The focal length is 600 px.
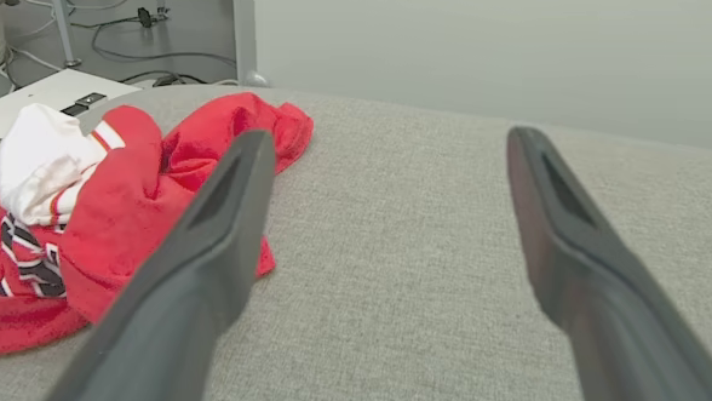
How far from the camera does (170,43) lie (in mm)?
1486

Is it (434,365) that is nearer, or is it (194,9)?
(434,365)

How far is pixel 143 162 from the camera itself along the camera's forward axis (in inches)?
10.51

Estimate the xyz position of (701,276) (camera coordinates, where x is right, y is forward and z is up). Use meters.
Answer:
(0.184, 0.318, -0.040)

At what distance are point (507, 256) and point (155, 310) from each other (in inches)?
10.92

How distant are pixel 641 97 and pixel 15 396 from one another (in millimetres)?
636

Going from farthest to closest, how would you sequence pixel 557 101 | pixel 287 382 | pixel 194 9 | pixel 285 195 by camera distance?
pixel 194 9, pixel 557 101, pixel 285 195, pixel 287 382

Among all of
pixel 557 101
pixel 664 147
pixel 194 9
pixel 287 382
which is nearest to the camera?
pixel 287 382

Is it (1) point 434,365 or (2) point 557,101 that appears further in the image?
(2) point 557,101

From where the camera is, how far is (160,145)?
0.315 meters

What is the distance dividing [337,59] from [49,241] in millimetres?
517

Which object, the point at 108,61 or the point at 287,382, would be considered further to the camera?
the point at 108,61

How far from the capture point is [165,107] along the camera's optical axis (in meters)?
0.476

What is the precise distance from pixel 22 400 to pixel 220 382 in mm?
81

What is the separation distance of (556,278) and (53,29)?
5.538 ft

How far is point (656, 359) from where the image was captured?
6.5cm

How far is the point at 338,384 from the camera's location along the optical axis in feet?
0.869

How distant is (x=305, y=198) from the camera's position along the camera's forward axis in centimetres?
36.5

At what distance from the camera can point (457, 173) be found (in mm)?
391

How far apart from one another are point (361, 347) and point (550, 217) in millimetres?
207

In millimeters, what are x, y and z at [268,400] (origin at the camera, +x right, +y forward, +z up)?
(-36, 260, -82)

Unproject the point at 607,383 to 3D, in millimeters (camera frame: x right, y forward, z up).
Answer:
(28, 69, -20)

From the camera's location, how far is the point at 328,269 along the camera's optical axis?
1.041ft
